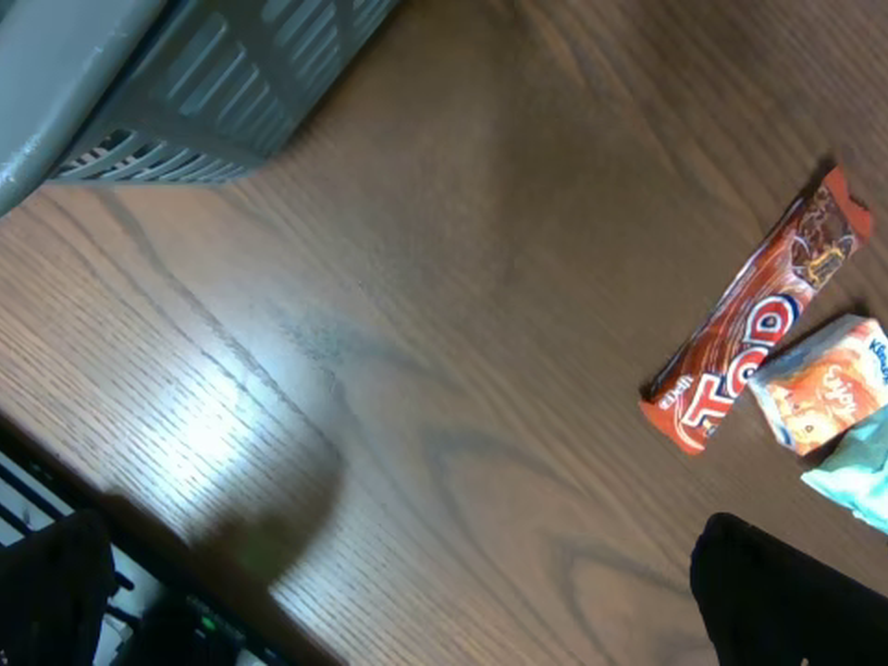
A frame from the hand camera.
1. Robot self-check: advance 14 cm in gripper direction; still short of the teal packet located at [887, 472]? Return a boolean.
True
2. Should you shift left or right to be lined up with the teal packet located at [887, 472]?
Right.
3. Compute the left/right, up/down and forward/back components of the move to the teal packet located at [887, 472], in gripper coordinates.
Right: 27.5 cm, down: 14.5 cm and forward: 19.7 cm.
